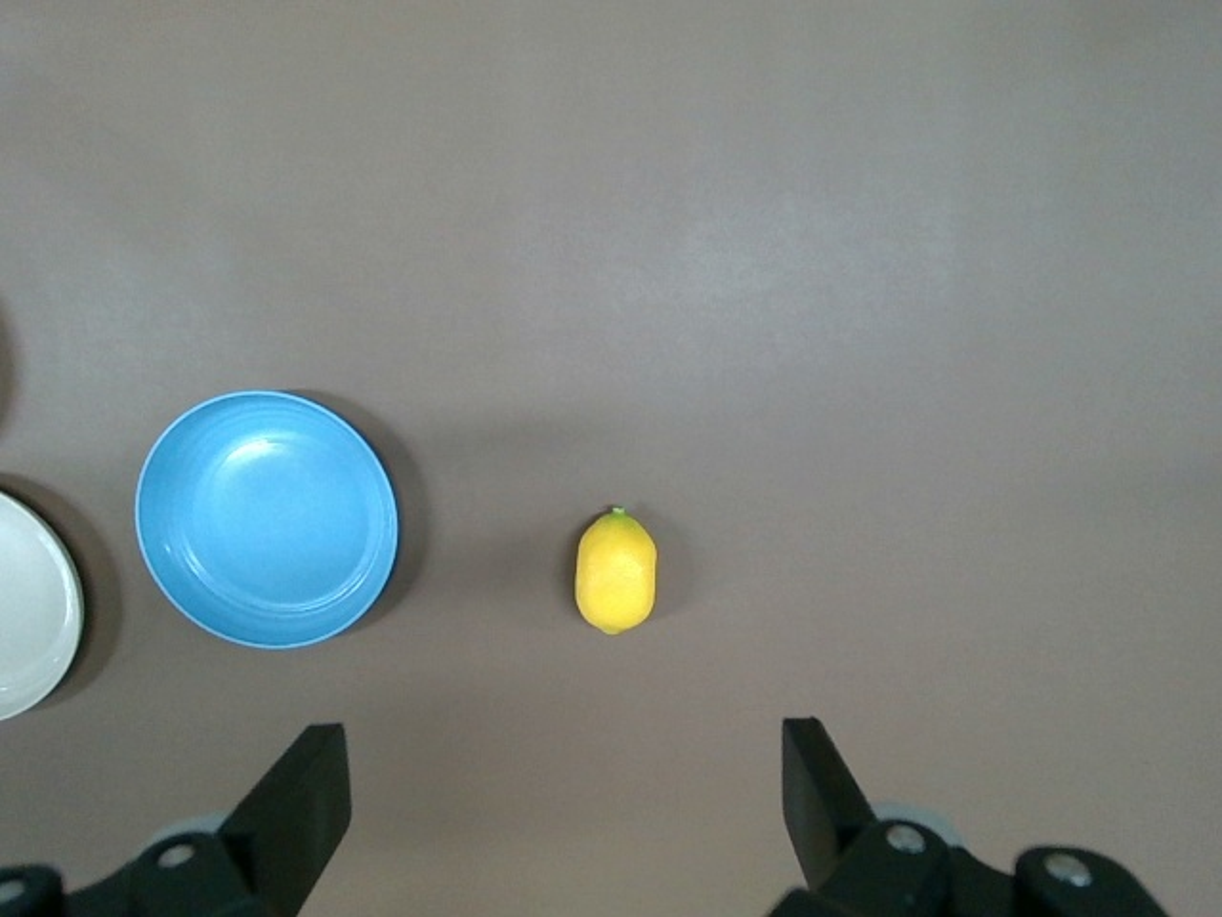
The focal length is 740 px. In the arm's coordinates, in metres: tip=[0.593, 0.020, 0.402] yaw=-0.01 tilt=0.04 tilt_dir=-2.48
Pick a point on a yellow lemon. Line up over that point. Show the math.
Yellow lemon: at (615, 568)
Going straight down, the gripper lands at: (613, 464)
Offset right in the image: about 0.003 m
Offset up in the image: about -0.065 m
Image right, in the arm's axes = (cos(yaw), sin(yaw)) = (cos(-0.01), sin(-0.01)) = (1.000, -0.010)
Image up, in the arm's axes = (-sin(yaw), cos(yaw)) = (0.010, 1.000)
Move = offset right * image right + offset up * image up = 0.003 * (1.000, -0.010) + (-0.065) * (0.010, 1.000) = (0.002, -0.065) m
New position = tip + move = (0.593, 0.020) + (0.002, -0.065) = (0.595, -0.045) m
Distance to move = sqrt(0.002^2 + (-0.065)^2) = 0.065 m
Lined up before the move (within 0.02 m)? 0.065 >= 0.02, so no
